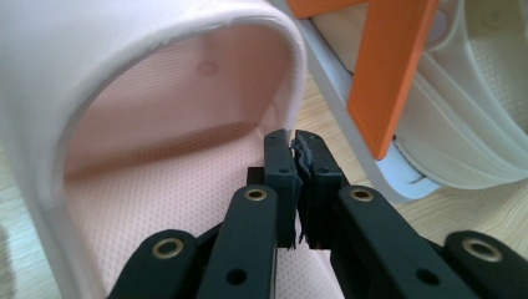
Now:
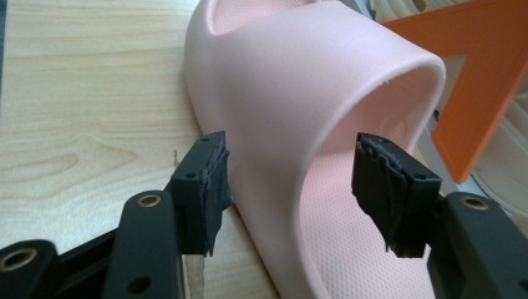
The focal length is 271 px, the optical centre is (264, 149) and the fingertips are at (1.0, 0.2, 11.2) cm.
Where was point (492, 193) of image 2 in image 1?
[418, 165]
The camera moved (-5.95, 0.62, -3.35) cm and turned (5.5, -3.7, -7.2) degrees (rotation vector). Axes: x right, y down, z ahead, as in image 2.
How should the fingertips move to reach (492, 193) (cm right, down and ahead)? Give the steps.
Same point in image 1: (418, 165)
Lens distortion: small
With the camera's turn undone = (418, 165) rotated by (-5.5, 3.7, 7.2) degrees = (439, 214)
Parallax in x = 439 - 492 = -53 px
Pixels from centre = 439 - 264 = 175 px
Depth = (focal length * move right - pixels from centre * move ahead) / parallax = (271 * (-5.95) - 175 * (-3.35)) / (-53) = (-1612.45 - (-586.25)) / (-53) = -1026.2 / (-53) = 19.4 cm
Right of the camera ≈ 16.6 cm
Down from the camera ≈ 3.2 cm
Offset = (right, down, depth) - fingertips = (16.6, 3.2, 19.4) - (1.0, 0.2, 11.2) = (15.6, 3.0, 8.2) cm
Would closing now pinch that exact spot? no
